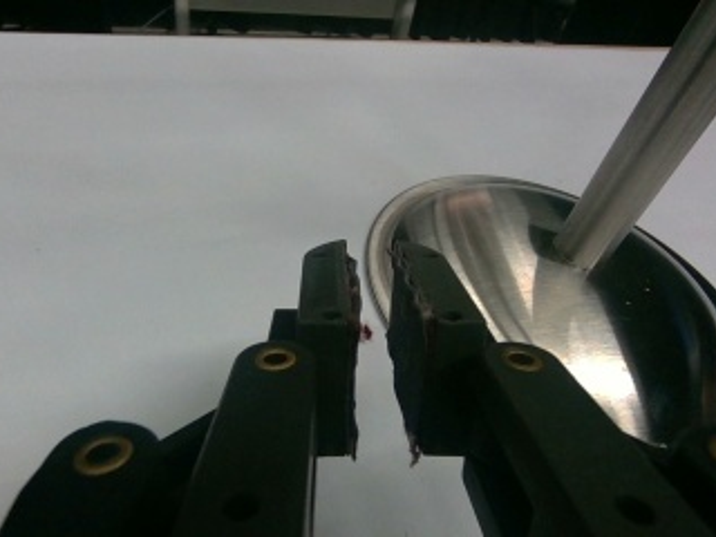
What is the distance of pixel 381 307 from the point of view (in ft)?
0.535

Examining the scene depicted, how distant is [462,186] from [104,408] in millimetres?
174

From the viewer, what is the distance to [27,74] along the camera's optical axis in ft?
0.789

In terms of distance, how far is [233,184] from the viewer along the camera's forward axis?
0.670 ft

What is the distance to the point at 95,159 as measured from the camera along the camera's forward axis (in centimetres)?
19.9

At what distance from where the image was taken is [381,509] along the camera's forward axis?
0.393ft

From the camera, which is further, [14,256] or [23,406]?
[14,256]

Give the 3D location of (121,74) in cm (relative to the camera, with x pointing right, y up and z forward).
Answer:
(-13.0, 10.6, 25.8)

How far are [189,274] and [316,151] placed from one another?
0.101 meters

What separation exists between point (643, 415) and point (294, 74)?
0.252 m

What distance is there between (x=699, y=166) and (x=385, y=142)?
0.636 ft

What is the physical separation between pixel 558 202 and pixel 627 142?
0.084 m

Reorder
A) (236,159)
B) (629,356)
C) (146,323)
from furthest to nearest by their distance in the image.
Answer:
(236,159), (629,356), (146,323)

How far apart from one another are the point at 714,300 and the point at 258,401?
20.7cm

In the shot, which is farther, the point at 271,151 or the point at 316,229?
the point at 271,151

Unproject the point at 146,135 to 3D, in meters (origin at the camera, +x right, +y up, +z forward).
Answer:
(-0.098, 0.062, 0.219)

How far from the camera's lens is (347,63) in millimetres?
325

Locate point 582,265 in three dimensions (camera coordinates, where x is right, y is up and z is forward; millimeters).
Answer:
(80, 1, 179)

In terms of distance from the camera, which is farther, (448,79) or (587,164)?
(448,79)

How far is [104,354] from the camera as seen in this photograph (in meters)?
0.134

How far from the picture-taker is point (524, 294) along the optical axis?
0.190 metres

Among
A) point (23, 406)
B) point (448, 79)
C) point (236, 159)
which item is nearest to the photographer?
point (23, 406)

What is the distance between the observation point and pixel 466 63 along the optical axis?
0.364 m
